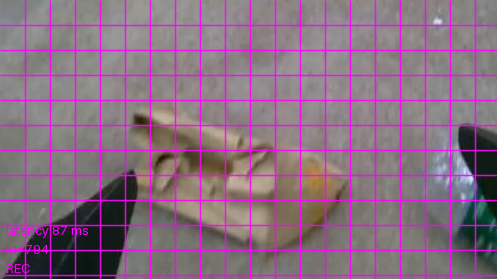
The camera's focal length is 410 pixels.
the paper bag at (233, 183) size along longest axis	6.3 inches.
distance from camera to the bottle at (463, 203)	10.9 inches.
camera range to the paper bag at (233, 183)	11.9 inches.
